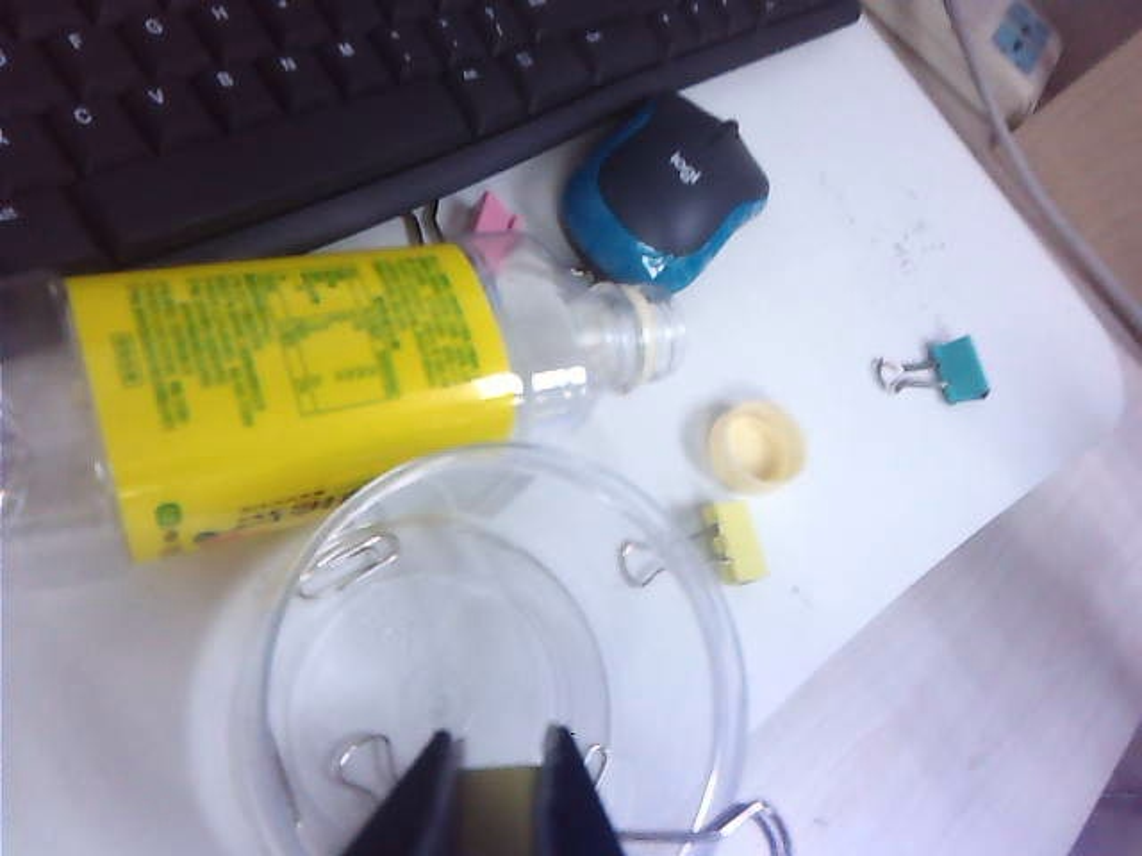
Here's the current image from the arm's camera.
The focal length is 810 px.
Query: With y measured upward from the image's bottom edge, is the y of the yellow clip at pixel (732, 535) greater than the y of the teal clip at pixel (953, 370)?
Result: no
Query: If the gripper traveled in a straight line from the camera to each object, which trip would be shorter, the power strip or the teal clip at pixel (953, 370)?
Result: the teal clip
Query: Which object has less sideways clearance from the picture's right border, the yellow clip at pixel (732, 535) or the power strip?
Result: the power strip
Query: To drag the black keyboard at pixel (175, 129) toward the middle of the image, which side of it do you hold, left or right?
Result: right
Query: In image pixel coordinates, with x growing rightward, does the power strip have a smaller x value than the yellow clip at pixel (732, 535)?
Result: no
